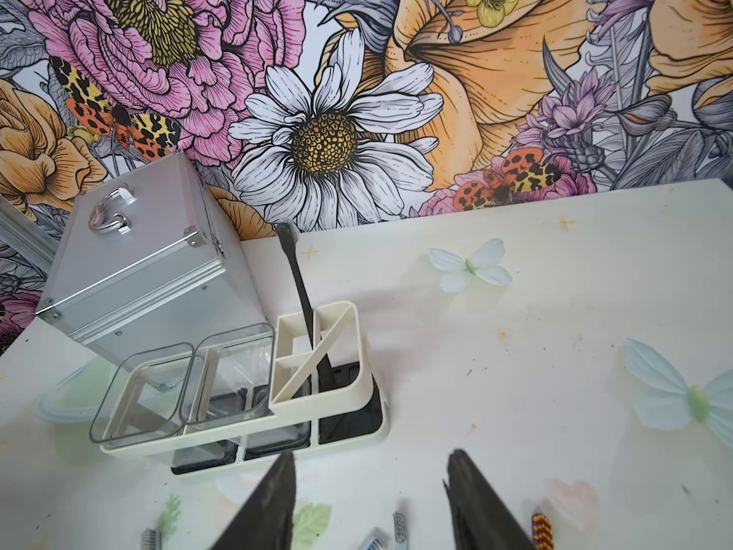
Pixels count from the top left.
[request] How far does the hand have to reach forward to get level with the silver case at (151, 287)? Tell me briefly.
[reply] The silver case is 21.6 cm ahead.
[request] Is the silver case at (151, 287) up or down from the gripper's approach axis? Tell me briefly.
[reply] Go down.
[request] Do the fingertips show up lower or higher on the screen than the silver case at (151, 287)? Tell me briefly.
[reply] The fingertips are lower in the photo.
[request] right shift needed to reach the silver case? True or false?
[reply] false
